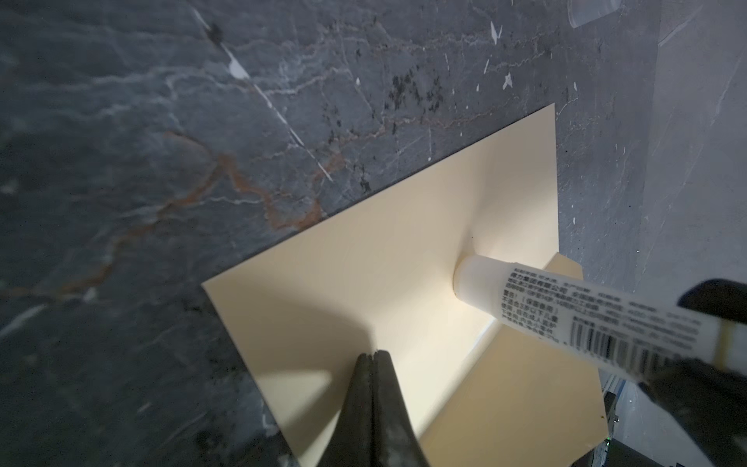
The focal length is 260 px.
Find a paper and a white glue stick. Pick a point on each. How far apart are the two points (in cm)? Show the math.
Paper: at (348, 290), depth ≈ 9.0 cm
White glue stick: at (616, 328), depth ≈ 8.0 cm
Difference in the image plane ≈ 8.3 cm
Depth difference = 9.0 − 8.0 = 1.0 cm
Distance = √(difference in the image plane² + depth difference²) = √(8.3² + 1.0²) = 8.4 cm
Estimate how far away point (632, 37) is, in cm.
31.3
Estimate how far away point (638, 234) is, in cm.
45.7
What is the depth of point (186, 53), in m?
0.058
